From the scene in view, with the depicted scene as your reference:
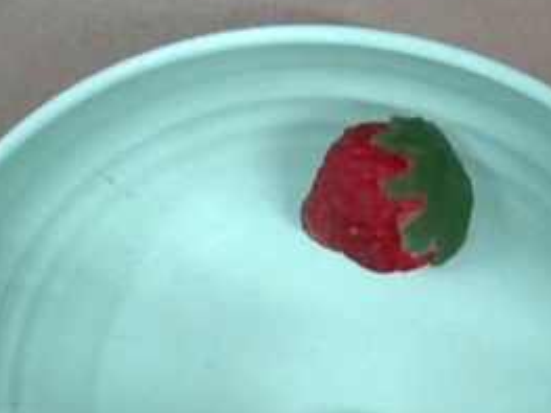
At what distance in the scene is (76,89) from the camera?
0.164m

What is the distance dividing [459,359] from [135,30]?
0.104 metres

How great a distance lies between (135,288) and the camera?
19.3 cm

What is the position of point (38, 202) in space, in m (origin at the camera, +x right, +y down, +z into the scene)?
(-0.051, -0.001, 0.182)

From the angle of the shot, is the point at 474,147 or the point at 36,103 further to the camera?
the point at 36,103

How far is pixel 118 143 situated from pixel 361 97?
0.053 metres

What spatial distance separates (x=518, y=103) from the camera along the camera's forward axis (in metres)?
0.154

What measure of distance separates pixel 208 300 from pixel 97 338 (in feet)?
0.096

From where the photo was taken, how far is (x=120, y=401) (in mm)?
199

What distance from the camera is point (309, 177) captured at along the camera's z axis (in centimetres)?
17.9

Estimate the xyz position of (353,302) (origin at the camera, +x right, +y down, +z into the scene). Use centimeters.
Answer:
(1.8, 2.2, 18.5)

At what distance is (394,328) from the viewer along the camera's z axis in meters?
0.184

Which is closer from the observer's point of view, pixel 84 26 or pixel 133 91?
pixel 133 91

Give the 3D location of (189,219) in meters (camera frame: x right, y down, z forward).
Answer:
(-0.019, 0.003, 0.187)

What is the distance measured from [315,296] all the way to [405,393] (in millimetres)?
31

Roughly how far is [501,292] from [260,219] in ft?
0.186

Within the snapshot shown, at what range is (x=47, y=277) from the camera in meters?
0.190

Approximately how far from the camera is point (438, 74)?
0.157 metres

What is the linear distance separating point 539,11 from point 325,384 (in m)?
0.096

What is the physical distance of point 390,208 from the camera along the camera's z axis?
0.150 meters

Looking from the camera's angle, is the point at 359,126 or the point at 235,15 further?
the point at 235,15
